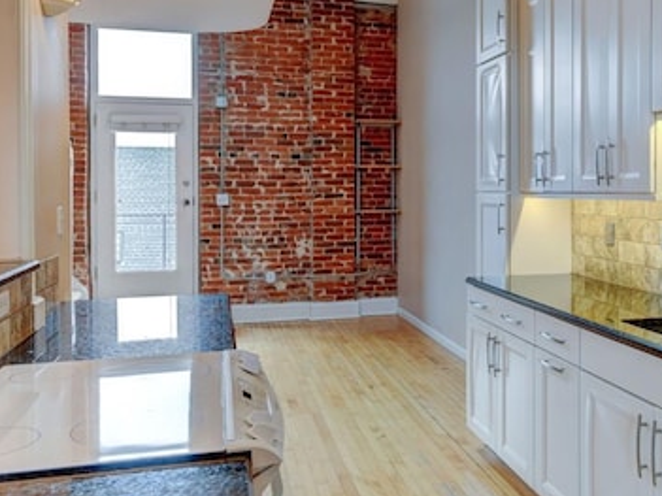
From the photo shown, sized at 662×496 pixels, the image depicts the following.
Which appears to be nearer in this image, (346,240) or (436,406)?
(436,406)

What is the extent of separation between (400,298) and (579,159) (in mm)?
4681

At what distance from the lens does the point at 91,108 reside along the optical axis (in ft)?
22.8

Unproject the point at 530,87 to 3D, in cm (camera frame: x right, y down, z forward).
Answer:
(102, -82, 330)

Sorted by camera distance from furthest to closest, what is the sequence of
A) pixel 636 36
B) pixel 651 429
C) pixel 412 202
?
pixel 412 202
pixel 636 36
pixel 651 429

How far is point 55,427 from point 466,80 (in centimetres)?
446

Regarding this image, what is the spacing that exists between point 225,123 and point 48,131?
3.97 meters

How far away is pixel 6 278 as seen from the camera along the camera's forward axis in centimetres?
226

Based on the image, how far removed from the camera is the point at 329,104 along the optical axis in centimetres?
723

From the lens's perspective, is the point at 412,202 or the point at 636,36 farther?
the point at 412,202

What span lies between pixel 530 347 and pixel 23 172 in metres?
2.16

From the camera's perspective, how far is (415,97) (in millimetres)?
6657

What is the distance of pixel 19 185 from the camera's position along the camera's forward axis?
2.82m

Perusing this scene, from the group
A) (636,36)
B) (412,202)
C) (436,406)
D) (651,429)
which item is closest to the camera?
(651,429)

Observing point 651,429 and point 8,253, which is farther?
point 8,253

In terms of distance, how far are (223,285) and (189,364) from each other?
5395 mm

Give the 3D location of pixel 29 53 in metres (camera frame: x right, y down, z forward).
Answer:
(-1.19, -0.78, 2.87)

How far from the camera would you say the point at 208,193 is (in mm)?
7210

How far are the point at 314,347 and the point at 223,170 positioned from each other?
2.21 metres

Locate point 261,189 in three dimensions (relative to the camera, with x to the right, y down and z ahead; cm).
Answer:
(-71, -63, 727)

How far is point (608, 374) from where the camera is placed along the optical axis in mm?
2223

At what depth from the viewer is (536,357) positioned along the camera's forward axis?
109 inches

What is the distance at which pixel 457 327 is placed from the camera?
5.66 meters
